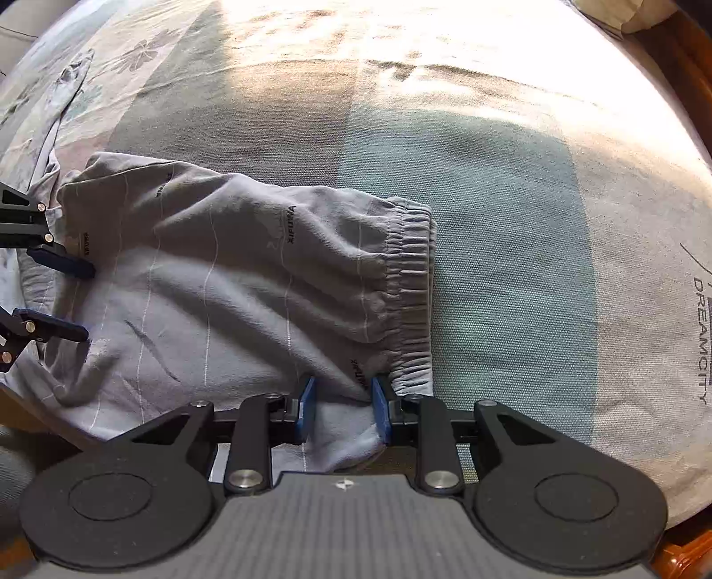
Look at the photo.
Could you estimate how far pixel (157,371) is from the camera? Roughly is fine. Tell me briefly. -> Approximately 18 centimeters.
More than 30 centimeters between the camera and pixel (114,160)? -> no
Now find how far pixel (114,160) is from pixel (157,371). Roughly is fine. Tell me briefly. -> Just about 16 centimeters.
